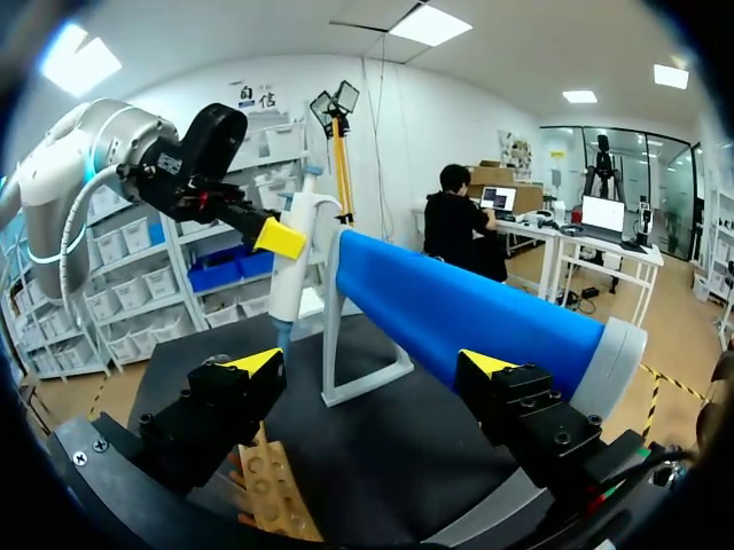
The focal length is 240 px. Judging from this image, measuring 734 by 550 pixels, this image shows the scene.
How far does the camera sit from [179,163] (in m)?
0.144

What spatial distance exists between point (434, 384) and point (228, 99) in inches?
101.58

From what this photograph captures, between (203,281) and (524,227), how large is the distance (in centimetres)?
224.1

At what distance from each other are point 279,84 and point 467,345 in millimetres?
2620

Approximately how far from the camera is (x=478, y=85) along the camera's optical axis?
2.742 m

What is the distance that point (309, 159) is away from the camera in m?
1.848

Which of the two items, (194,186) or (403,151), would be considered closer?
(194,186)

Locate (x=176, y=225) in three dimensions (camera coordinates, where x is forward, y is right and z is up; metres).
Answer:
(1.322, -1.432, 0.310)

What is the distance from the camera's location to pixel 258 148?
4.889ft

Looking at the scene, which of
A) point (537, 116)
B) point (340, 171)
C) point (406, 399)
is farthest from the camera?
point (537, 116)

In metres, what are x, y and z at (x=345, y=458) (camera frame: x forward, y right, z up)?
(0.247, -0.035, -0.255)

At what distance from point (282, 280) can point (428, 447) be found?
0.279 m

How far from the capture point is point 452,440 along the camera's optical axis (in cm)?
25.3

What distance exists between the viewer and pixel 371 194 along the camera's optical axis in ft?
8.115

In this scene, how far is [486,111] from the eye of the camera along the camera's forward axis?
2.968 meters

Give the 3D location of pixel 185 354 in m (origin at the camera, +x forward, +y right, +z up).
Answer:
(0.463, -0.488, -0.228)

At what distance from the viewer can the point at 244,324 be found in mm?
602

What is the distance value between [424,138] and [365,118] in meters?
0.823

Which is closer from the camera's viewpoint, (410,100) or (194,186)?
(194,186)

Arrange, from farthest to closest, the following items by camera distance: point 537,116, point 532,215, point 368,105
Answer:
1. point 537,116
2. point 368,105
3. point 532,215

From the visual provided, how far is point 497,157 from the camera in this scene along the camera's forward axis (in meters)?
3.285

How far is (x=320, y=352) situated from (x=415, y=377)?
0.206 m

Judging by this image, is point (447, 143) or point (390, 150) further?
point (447, 143)
